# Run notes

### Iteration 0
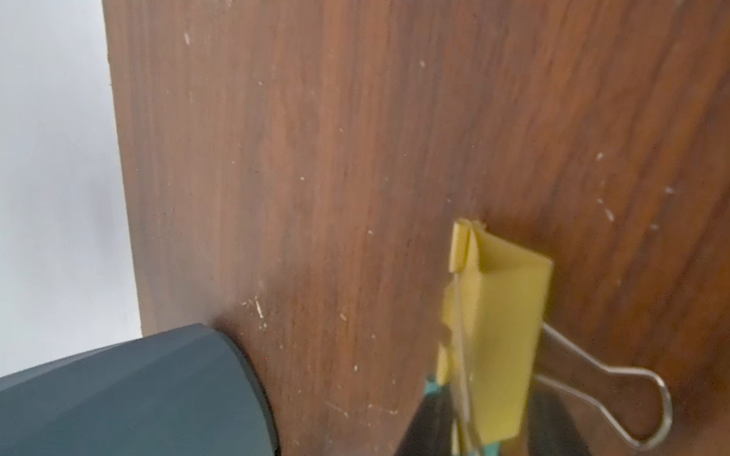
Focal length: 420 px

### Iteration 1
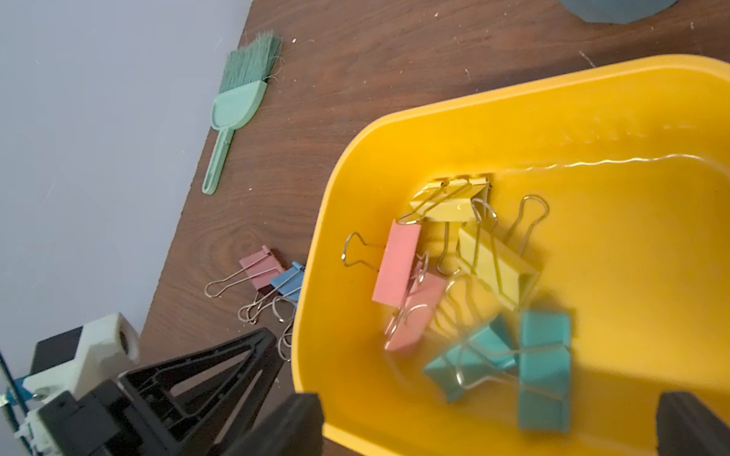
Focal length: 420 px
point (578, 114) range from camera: 0.183 m
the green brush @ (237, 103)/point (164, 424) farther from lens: the green brush @ (237, 103)
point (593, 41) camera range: 0.233 m
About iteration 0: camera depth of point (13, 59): 0.330 m
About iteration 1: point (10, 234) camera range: 0.567 m
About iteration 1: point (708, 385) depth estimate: 0.154 m
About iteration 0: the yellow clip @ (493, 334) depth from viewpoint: 0.096 m
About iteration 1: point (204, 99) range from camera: 0.671 m
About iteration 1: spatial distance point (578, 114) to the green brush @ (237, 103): 0.503 m
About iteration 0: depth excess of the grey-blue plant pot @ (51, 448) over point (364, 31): 0.079 m
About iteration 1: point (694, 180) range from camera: 0.172 m
